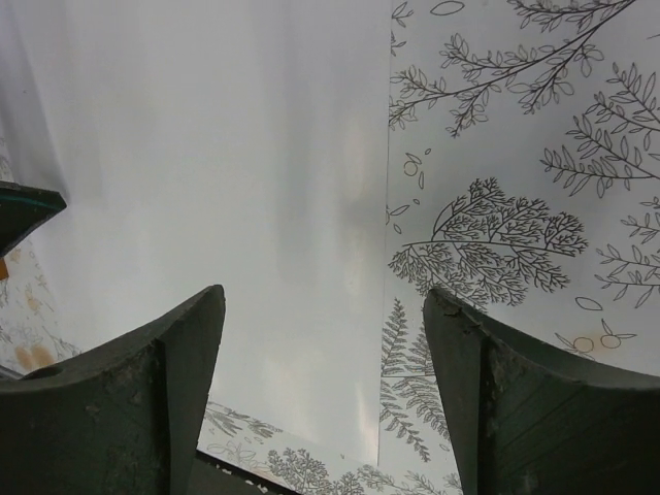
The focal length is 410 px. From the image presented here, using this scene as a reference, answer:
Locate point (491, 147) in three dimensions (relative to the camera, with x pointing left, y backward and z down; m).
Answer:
(-0.061, -0.150, -0.038)

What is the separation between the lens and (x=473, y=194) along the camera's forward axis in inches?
6.23

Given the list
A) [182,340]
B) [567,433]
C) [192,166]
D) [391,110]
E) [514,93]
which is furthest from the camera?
[192,166]

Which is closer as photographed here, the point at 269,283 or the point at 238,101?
the point at 238,101

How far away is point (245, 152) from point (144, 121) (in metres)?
0.072

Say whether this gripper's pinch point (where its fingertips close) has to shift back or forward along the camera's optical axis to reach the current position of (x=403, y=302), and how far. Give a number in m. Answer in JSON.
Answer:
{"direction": "forward", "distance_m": 0.038}

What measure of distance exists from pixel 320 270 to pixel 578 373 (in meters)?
0.141

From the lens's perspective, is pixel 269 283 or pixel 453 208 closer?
pixel 453 208

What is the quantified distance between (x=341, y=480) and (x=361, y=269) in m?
0.142

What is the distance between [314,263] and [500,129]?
10.4 centimetres

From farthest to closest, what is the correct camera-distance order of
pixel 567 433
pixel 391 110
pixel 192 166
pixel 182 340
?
pixel 192 166 → pixel 391 110 → pixel 182 340 → pixel 567 433

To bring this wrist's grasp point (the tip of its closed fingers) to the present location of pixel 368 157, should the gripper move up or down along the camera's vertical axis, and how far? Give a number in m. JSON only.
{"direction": "up", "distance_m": 0.057}

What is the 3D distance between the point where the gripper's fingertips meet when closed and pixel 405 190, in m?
0.059

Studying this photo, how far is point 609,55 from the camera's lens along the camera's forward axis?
12.6cm

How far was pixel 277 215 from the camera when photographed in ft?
0.671

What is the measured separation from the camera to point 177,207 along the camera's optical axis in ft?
0.776

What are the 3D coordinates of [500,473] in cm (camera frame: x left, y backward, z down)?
(-3.8, -8.7, 4.9)

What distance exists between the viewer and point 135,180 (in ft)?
0.805

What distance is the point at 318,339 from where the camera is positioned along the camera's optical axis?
21.9cm

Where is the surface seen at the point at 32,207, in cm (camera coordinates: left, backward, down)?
(19.0, -25.6, -2.6)

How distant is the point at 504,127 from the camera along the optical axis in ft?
0.479

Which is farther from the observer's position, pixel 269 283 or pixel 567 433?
pixel 269 283

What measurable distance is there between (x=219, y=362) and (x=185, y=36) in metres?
0.191

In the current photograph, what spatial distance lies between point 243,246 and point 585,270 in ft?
0.525

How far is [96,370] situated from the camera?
76 millimetres

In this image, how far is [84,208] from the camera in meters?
0.279

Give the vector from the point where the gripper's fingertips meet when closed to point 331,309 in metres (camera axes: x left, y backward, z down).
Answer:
(-0.004, -0.059, 0.014)
